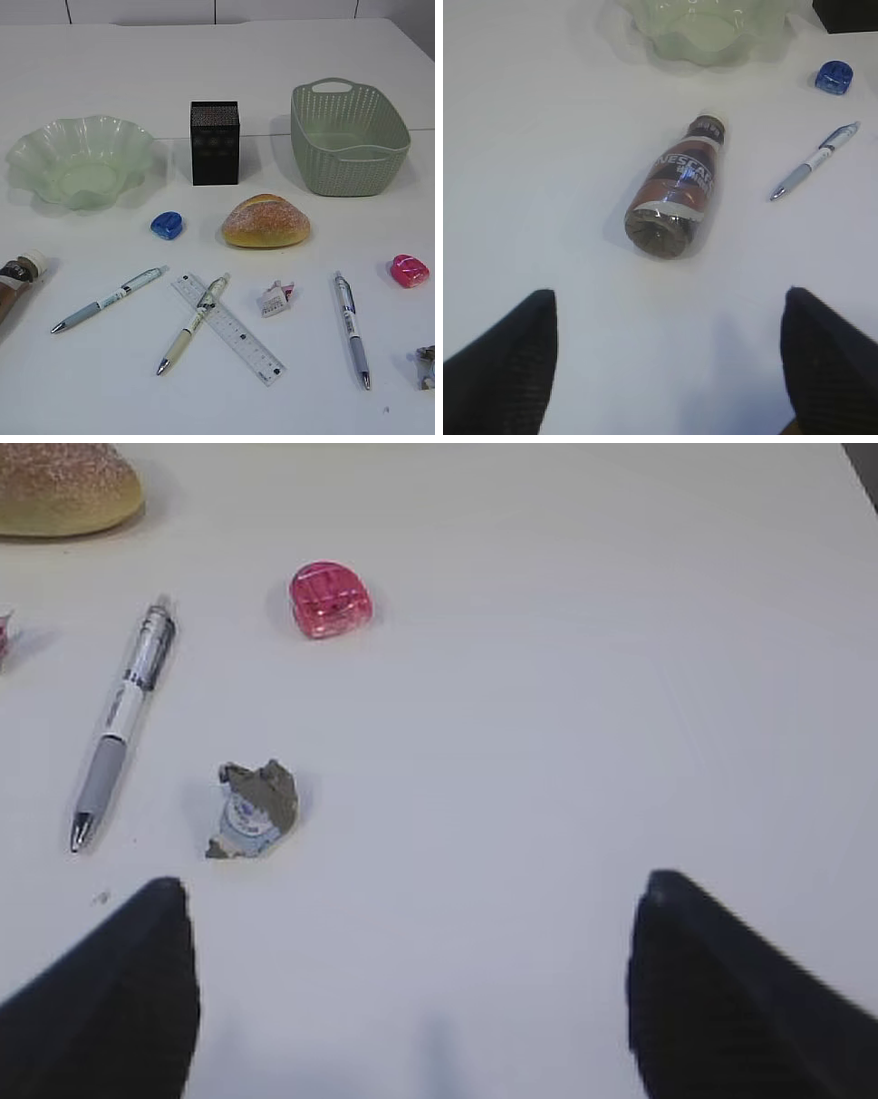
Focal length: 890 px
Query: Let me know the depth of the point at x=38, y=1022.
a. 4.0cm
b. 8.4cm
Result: b.
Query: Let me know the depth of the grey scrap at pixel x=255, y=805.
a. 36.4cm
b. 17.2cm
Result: a.
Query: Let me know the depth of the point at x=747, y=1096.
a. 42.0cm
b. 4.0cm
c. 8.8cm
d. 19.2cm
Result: c.
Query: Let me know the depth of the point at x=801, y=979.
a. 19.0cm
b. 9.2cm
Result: b.
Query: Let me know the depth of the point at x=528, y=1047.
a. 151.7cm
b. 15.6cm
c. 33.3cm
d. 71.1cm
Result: c.
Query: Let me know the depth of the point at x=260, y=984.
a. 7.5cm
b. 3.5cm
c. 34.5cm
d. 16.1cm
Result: c.
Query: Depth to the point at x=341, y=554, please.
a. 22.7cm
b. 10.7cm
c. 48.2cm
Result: c.
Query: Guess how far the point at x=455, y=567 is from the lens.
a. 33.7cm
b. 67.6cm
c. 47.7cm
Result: c.
